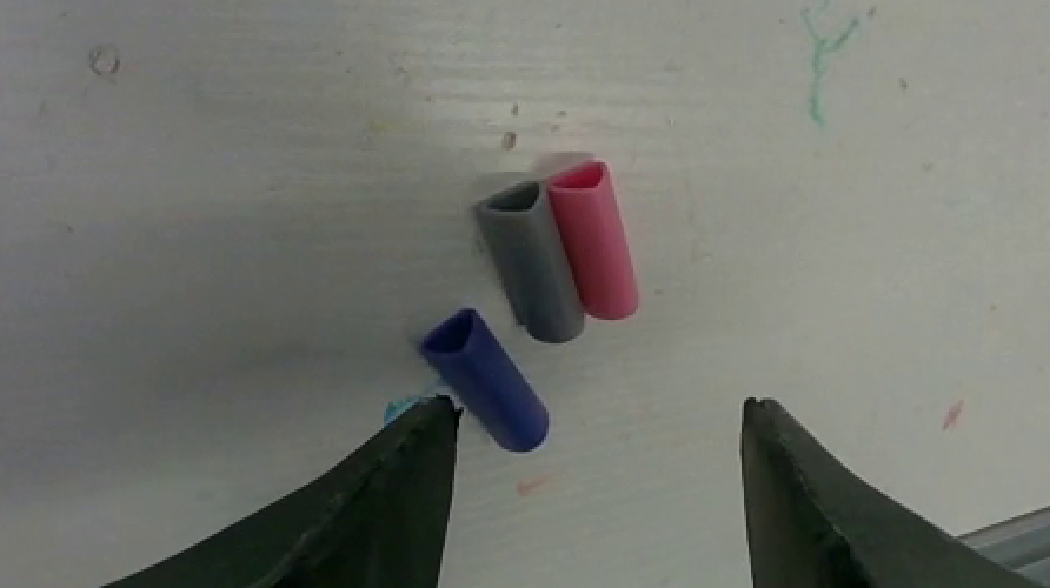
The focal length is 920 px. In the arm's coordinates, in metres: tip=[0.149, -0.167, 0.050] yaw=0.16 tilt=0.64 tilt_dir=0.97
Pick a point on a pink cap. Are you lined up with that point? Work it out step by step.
Pink cap: at (582, 196)
Going straight down, the gripper lands at: (532, 332)
Offset right in the picture ≈ 0.010 m
Offset up in the picture ≈ 0.027 m
Picture right, in the arm's axes = (cos(yaw), sin(yaw)) = (cos(0.16), sin(0.16)) = (0.987, 0.159)
Picture up, in the arm's axes = (-sin(yaw), cos(yaw)) = (-0.159, 0.987)
Move = offset right × picture right + offset up × picture up = 0.010 × (0.987, 0.159) + 0.027 × (-0.159, 0.987) = (0.006, 0.028) m
Target = tip + move = (0.149, -0.167) + (0.006, 0.028) = (0.155, -0.139) m
Distance to move = √(0.006² + 0.028²) = 0.029 m
Lined up (within 0.02 m)? 0.029 ≥ 0.02, so no
